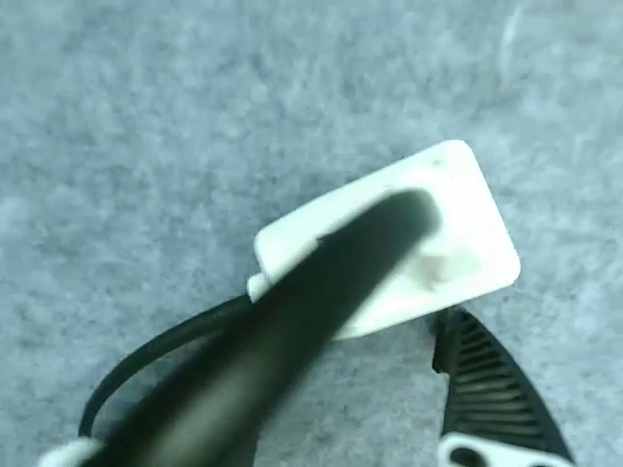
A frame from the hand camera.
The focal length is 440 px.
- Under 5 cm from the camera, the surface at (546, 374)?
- No.
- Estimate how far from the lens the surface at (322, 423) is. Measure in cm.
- 14 cm.
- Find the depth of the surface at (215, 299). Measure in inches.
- 5 in.
